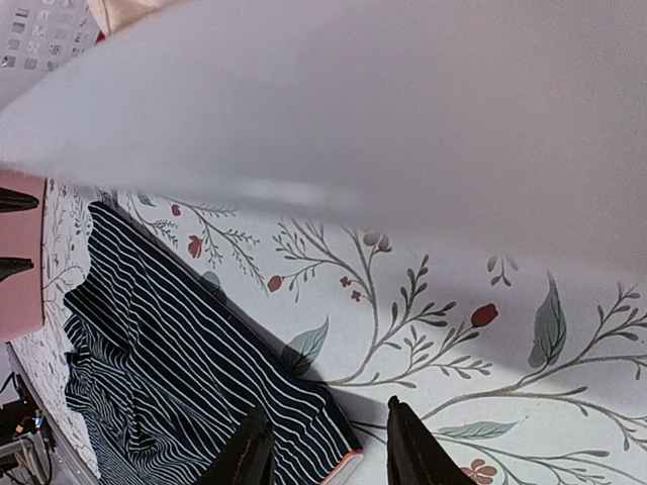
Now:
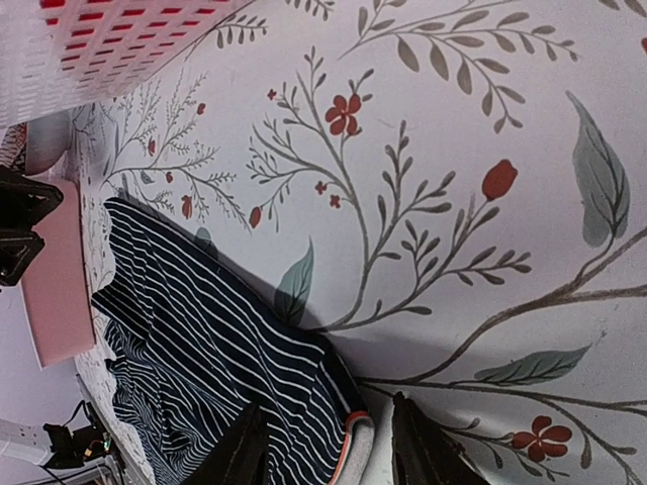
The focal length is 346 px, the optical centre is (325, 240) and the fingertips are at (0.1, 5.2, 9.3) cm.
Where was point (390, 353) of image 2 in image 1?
[379, 407]
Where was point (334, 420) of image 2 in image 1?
[328, 451]
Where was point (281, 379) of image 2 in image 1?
[280, 413]
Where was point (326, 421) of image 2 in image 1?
[318, 450]
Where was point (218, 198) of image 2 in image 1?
[235, 253]
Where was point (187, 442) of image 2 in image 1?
[153, 443]
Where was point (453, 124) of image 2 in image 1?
[463, 270]
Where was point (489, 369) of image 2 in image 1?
[449, 427]
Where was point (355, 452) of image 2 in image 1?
[341, 473]
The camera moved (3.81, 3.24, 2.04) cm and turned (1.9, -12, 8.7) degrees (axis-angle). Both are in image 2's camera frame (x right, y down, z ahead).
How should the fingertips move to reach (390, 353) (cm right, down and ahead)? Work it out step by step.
Match in image 1: (379, 407)
Lens distortion: too large to triangulate
Estimated depth ≈ 9.5 cm
Right of the camera ≈ 1.9 cm
Down from the camera ≈ 3.3 cm
Offset = (right, down, depth) − fingertips = (1.9, 3.3, 9.5) − (0.1, 5.2, 9.3) = (1.8, -1.9, 0.2) cm
Would the fingertips close on that exact spot? maybe
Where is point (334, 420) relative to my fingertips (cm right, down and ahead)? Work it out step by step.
Match in image 1: (328, 451)
Lens distortion: significant, but it mostly cancels in the depth
With the camera's turn undone = (328, 451) rotated by (-1.9, 12, -8.7) degrees = (437, 466)
Disparity in x = 437 − 334 = 103 px
Pixels from centre = 437 − 325 = 112 px
Depth = (focal length × move right − pixels from centre × move ahead) ÷ disparity = (346 × 3.81 − 112 × 2.04) ÷ 103 = (1318.26 − 228.48) ÷ 103 = 1089.78 ÷ 103 = 10.6 cm
Right of the camera ≈ 0.3 cm
Down from the camera ≈ 6.1 cm
Offset = (right, down, depth) − fingertips = (0.3, 6.1, 10.6) − (0.1, 5.2, 9.3) = (0.2, 0.9, 1.3) cm
Would the fingertips close on that exact spot? maybe
